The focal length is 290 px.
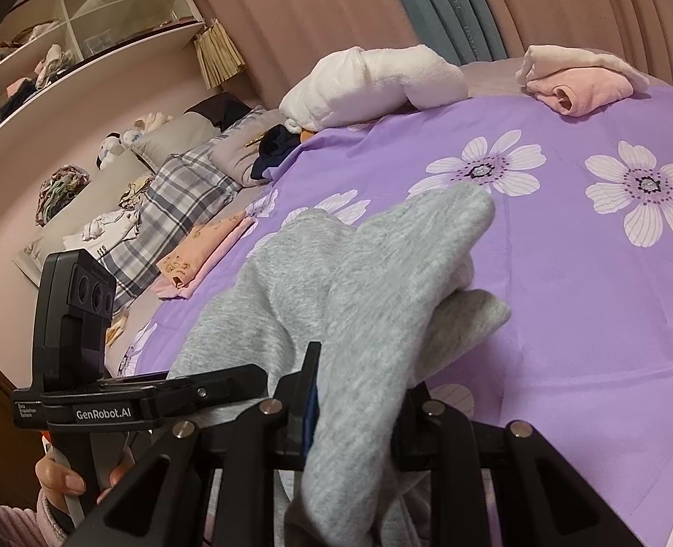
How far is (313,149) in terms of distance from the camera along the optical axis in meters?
0.734

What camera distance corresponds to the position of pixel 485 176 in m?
0.402

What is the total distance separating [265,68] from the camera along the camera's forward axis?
4.615ft

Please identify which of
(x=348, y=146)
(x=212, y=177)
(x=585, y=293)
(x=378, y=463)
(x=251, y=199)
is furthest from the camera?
(x=212, y=177)

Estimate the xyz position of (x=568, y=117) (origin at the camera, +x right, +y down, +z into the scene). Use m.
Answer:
(0.435, -0.302, 0.359)

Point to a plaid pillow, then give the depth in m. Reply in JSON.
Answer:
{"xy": [181, 195], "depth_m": 0.915}

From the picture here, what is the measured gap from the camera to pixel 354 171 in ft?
2.100

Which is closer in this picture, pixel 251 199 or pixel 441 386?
pixel 441 386

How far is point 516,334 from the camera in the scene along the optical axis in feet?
0.653

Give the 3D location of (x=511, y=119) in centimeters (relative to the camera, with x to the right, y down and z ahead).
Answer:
(34.4, -31.2, 44.6)

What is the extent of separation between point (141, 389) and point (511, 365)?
9.22 inches

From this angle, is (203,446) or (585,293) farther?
(585,293)

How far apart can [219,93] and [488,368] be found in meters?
1.943

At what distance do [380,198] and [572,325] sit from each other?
38.2cm

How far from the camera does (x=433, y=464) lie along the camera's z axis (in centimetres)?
6.3

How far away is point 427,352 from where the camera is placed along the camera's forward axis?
10.0cm

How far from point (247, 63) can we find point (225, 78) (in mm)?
166

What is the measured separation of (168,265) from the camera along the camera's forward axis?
636 mm
